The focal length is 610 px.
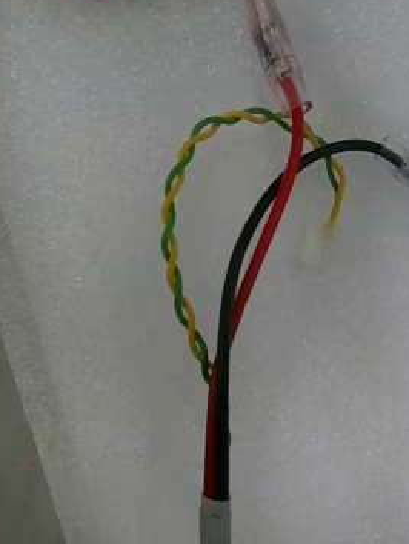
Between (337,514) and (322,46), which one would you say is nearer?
(322,46)

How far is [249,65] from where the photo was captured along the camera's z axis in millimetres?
113

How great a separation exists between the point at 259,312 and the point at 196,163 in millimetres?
32

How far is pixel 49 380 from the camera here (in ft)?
0.435

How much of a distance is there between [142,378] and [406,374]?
5.5cm

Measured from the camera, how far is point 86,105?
0.118 m

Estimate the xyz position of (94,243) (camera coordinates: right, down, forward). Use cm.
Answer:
(-2.2, -0.6, 12.5)

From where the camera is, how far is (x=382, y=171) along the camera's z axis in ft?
0.374

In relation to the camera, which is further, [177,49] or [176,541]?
[176,541]

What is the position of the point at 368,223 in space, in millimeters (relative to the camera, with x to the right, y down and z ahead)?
(32, -9, 117)

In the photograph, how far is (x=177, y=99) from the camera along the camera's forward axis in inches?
4.56

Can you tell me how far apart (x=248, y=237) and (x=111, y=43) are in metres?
0.045

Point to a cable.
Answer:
[239, 297]

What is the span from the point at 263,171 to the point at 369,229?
0.023 m

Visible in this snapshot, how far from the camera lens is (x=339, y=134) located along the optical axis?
0.114 meters

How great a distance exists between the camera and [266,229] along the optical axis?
114 millimetres

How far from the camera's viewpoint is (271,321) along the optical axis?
0.405ft
